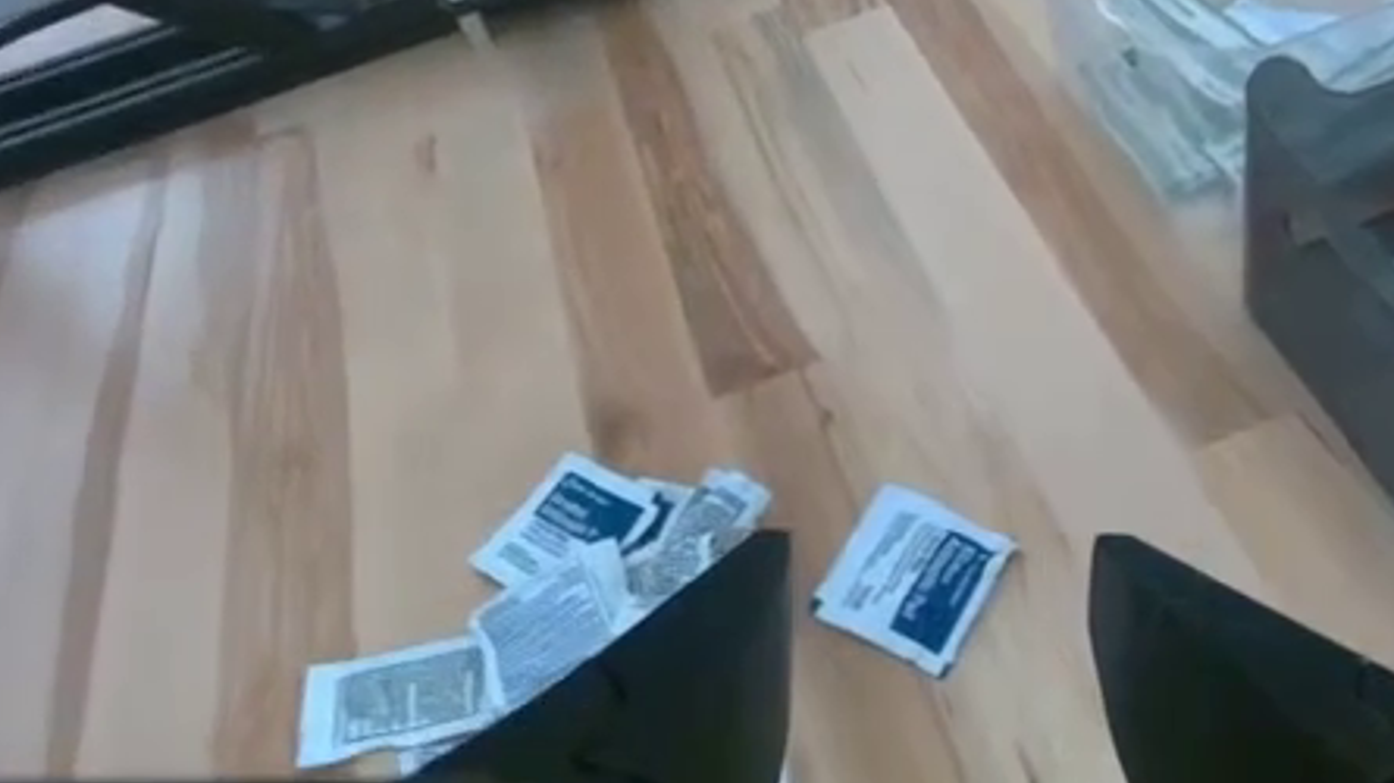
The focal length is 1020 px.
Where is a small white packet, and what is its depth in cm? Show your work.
Pixel: (919, 565)
Opposite edges: (880, 642), (945, 507)
Size in the image = sqrt((945 - 880)^2 + (642 - 507)^2) = 150 px
Actual size ≈ 4.6 cm
Distance = focal length * actual size / size in the image = 1020 * 4.6 / 150 = 31.3 cm
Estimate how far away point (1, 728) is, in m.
0.323
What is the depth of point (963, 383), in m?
0.339
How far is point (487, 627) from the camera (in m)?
0.309
